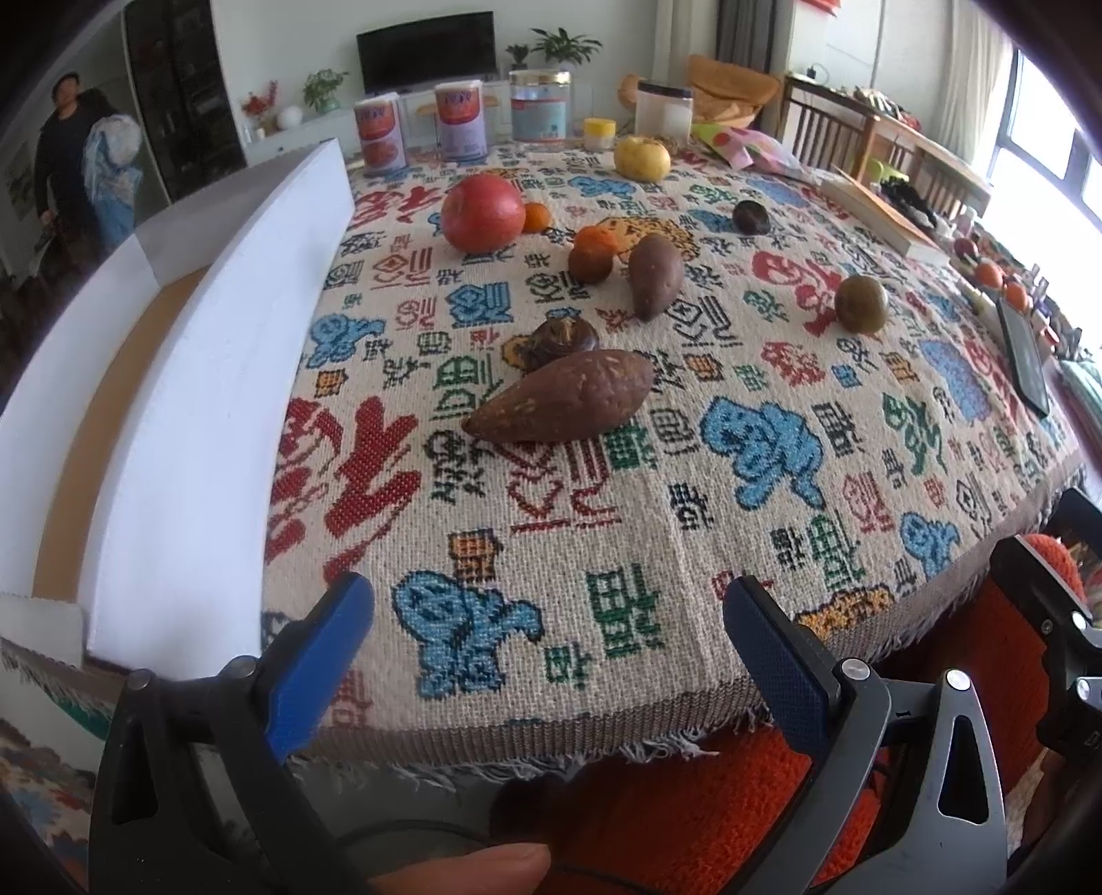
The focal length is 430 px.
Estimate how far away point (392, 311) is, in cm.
27.1
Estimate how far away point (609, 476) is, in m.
0.20
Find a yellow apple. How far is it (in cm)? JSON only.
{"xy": [642, 158], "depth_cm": 38.1}
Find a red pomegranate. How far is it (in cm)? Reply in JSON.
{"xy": [483, 213], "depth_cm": 26.7}
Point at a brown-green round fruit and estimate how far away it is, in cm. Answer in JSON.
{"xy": [861, 303], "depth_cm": 24.0}
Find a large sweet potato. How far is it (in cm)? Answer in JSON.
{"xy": [560, 405], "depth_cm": 18.1}
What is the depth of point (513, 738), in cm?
13.7
